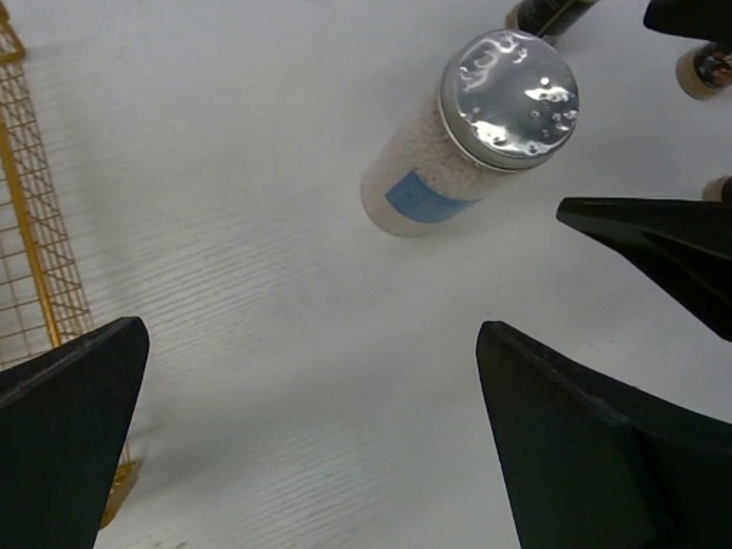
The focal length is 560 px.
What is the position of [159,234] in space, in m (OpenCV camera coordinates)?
(-0.123, -0.024, 0.327)

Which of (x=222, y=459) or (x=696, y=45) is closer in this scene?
(x=222, y=459)

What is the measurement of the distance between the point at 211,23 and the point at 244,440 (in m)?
0.262

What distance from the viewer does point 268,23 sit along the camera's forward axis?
0.362 metres

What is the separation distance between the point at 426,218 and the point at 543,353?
0.202 meters

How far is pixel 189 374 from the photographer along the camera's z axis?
0.320 meters

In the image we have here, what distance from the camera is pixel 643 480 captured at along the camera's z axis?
7.4cm

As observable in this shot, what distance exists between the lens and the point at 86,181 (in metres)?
0.320

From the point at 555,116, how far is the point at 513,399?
0.476 feet

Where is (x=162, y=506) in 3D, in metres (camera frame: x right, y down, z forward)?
(-0.114, 0.130, 0.307)

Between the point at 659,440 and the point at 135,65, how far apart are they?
0.353 metres

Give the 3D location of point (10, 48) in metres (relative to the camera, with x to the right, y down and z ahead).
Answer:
(-0.214, -0.136, 0.320)

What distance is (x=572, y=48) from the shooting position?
1.372ft

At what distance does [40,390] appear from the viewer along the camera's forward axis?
0.093 metres

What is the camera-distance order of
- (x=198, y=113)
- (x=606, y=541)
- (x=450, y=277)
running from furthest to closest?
(x=450, y=277), (x=198, y=113), (x=606, y=541)

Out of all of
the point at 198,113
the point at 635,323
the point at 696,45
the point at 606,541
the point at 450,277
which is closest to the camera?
the point at 606,541

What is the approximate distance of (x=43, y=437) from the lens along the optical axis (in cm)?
9.5

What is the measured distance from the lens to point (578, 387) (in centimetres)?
9.8

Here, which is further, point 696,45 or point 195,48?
point 696,45

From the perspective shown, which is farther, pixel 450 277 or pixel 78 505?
pixel 450 277

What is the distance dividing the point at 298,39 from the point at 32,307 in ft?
0.768

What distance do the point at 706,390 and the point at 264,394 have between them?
0.309 meters

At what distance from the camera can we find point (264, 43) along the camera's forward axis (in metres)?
0.359
